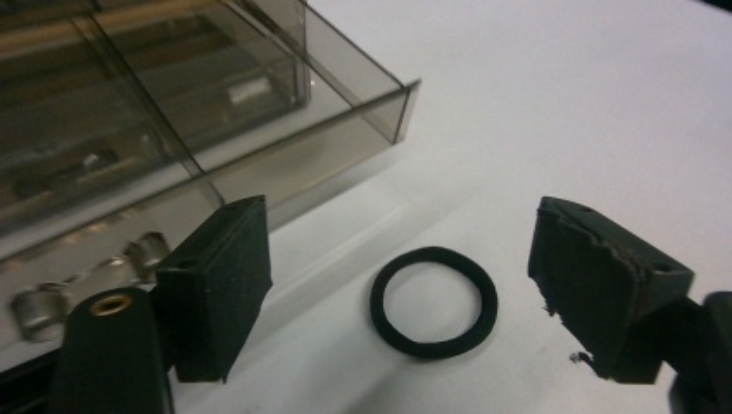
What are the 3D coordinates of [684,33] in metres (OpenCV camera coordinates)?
(0.278, -0.152, 0.325)

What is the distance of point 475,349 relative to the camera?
13.8cm

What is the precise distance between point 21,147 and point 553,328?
202 millimetres

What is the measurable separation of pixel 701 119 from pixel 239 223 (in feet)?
1.00

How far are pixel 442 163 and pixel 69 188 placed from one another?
0.549ft

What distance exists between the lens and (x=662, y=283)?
6.1 centimetres

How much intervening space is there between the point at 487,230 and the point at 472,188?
1.00 inches

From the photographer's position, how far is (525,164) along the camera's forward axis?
0.20 meters

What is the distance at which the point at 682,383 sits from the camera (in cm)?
6.1

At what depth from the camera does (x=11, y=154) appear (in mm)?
125

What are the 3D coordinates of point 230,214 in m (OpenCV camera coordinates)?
(-0.031, 0.002, 0.087)

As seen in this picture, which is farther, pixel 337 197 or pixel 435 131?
pixel 435 131

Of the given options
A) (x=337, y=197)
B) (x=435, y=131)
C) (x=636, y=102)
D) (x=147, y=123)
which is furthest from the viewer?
(x=636, y=102)

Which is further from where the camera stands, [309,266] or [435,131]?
[435,131]

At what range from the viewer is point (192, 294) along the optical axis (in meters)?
0.07

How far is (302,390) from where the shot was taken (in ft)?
0.41

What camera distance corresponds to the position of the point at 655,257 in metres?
0.07
